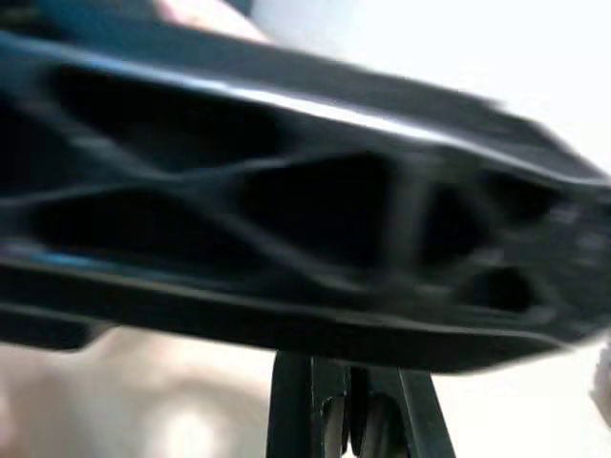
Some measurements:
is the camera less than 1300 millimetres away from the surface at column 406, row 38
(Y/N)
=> Y
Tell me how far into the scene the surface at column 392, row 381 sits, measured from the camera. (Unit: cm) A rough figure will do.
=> 7 centimetres
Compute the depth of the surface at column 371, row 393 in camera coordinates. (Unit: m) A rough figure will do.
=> 0.07 metres
